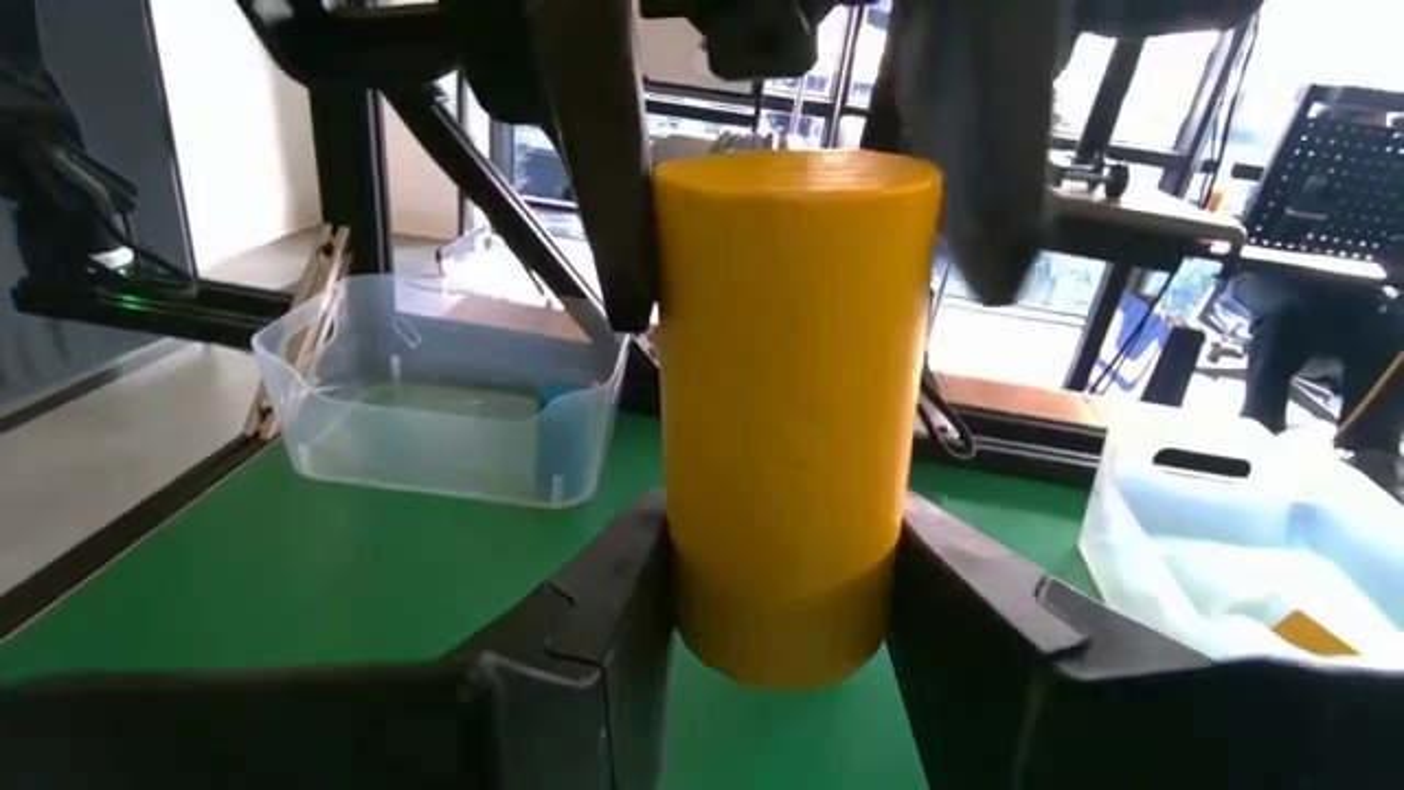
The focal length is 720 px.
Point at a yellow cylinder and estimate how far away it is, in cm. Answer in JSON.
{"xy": [797, 229], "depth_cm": 6.4}
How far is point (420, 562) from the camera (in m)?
0.360
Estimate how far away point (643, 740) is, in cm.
7.7
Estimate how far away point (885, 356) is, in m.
0.071
